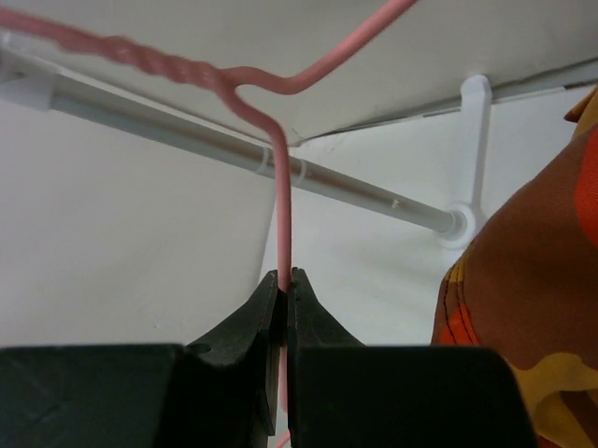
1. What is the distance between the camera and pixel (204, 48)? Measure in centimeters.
53 centimeters.
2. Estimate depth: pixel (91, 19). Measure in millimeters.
527 millimeters.
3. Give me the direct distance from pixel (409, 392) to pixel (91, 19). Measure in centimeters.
67 centimeters.
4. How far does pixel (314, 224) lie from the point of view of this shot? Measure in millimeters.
731 millimeters.
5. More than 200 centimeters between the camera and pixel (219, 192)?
No.
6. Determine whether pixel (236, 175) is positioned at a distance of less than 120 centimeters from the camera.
Yes.
